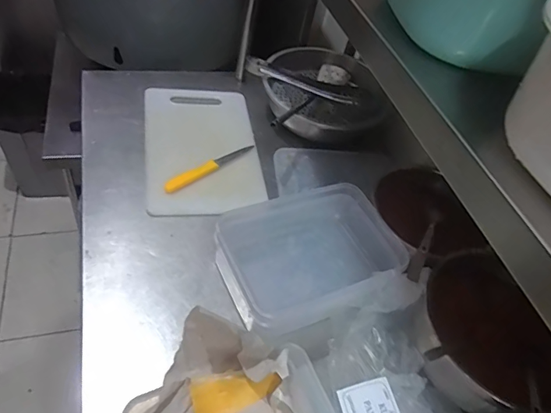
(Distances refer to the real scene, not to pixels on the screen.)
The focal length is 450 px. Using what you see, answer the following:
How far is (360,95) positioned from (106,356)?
25.56 inches

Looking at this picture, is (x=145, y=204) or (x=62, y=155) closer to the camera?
(x=145, y=204)

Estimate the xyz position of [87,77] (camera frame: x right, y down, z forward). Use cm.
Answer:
(-37.0, -25.5, 87.6)

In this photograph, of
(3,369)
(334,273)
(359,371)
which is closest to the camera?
(359,371)

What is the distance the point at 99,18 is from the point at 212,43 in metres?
0.27

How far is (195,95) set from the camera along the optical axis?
2.923 ft

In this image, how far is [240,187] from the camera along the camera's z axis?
2.479 ft

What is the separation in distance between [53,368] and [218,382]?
0.96m

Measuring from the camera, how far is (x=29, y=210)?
5.251ft

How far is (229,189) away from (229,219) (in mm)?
129

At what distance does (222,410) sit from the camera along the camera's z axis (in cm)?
50.5

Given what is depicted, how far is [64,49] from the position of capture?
1.21m

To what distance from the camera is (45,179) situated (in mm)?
1589

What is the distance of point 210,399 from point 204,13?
2.772 feet

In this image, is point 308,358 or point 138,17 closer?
point 308,358

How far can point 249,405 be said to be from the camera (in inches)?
20.07

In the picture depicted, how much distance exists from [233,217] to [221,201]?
10.5 cm

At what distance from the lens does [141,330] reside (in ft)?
1.89

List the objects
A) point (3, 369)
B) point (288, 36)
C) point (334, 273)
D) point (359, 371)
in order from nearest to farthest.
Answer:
1. point (359, 371)
2. point (334, 273)
3. point (288, 36)
4. point (3, 369)

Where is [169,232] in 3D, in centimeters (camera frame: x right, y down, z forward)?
(-16.2, 4.0, 68.0)

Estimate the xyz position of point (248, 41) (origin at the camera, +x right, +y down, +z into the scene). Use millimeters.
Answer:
(-54, -331, 891)

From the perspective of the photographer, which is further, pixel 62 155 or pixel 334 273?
pixel 62 155

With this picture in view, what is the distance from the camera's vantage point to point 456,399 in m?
0.55
